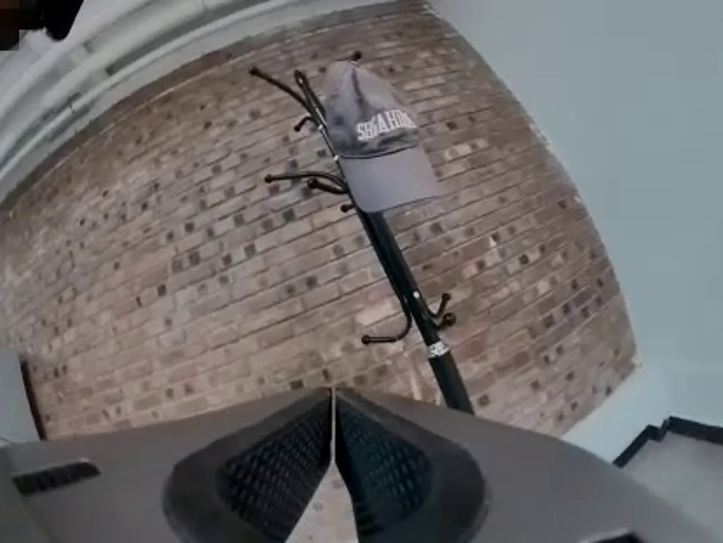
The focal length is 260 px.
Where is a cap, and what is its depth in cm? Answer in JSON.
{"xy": [372, 133], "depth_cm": 35.0}
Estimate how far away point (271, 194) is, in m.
0.93
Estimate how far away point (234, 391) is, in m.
0.79
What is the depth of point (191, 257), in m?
0.89
